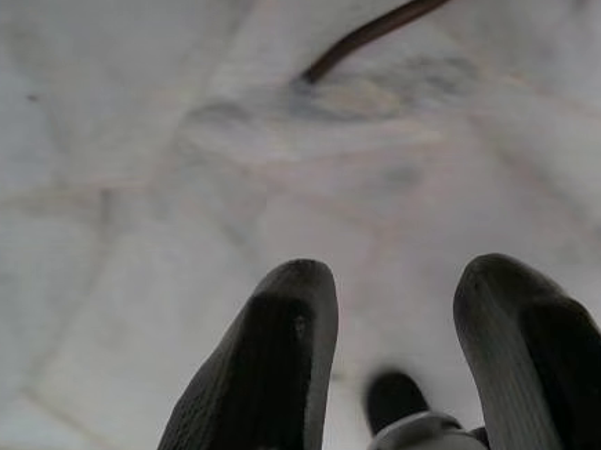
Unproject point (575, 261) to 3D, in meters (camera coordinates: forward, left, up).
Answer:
(0.636, -0.326, -0.044)

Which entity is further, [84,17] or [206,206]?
[84,17]

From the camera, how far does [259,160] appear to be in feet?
2.507

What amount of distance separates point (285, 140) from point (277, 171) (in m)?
0.046

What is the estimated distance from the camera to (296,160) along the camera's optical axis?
746mm

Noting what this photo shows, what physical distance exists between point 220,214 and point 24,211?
12.36 inches

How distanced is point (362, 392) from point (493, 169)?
1.040 ft

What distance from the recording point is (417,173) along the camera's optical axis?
0.699 meters

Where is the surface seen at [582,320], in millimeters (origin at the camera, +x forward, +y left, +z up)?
(71, -37, -13)

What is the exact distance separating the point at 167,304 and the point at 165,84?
0.326 m

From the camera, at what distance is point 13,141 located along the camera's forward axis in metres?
0.892

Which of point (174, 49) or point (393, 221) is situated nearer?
point (393, 221)

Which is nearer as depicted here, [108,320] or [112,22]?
[108,320]

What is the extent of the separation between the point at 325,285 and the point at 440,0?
58.4 centimetres

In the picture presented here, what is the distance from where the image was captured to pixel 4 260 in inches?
33.67

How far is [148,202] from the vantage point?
0.803 meters

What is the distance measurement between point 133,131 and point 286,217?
28.1cm

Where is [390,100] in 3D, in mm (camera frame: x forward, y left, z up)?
(737, -119, 164)

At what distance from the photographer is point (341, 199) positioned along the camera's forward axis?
0.714 metres

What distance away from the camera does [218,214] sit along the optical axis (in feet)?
2.488

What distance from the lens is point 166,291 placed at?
75.3 centimetres
